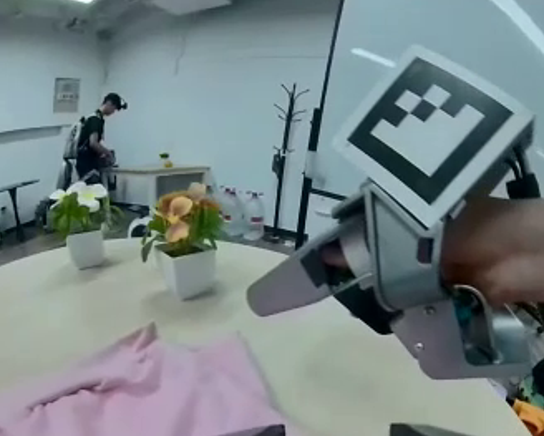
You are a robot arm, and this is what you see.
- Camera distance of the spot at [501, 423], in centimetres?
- about 12.3 cm
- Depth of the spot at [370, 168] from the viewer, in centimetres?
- about 12.4 cm
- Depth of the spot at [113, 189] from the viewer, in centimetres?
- about 429.9 cm
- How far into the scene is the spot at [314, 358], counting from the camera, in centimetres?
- about 23.7 cm
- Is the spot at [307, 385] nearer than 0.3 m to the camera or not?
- yes
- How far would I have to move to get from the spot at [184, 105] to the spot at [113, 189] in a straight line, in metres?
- about 1.909 m
